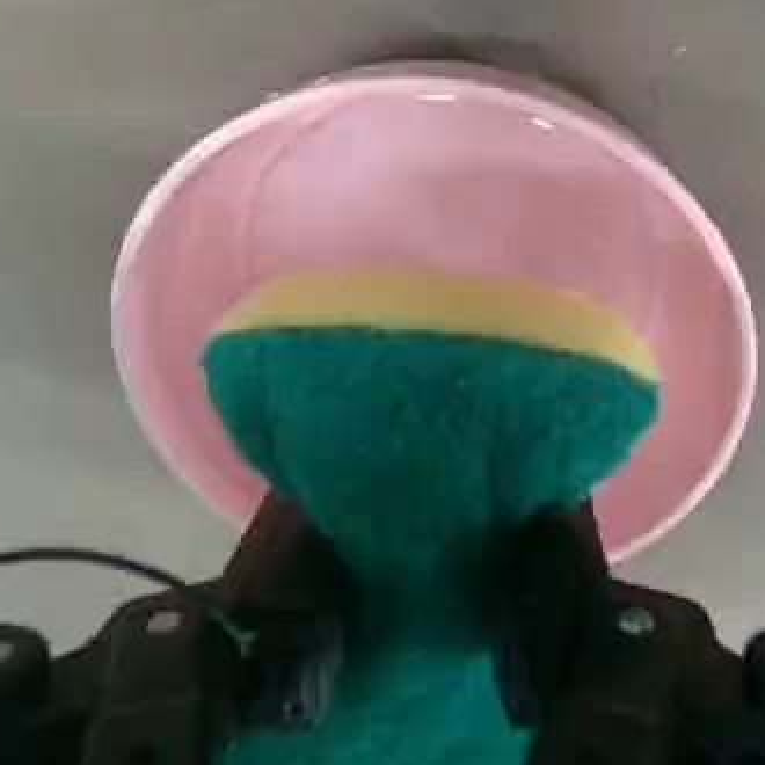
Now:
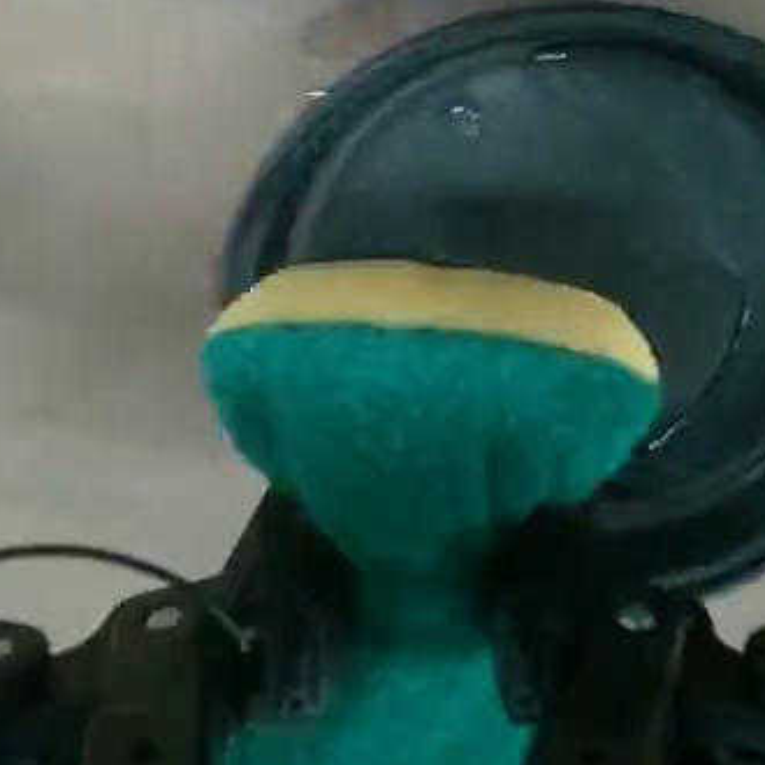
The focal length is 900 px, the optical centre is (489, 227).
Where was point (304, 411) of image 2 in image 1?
moved
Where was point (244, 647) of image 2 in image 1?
on the gripper
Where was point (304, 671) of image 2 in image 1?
on the gripper
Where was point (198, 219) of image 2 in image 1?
out of view
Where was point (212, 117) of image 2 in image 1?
out of view
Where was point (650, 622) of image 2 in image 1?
on the gripper
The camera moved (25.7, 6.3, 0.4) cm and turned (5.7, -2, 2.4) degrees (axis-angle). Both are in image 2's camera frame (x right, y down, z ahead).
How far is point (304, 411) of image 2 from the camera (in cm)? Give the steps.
Match in image 1: it moved, so can't triangulate
Depth ≈ 12.2 cm
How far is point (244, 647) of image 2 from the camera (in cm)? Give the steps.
Match in image 1: it moves with the camera, so can't triangulate
Depth ≈ 10.6 cm
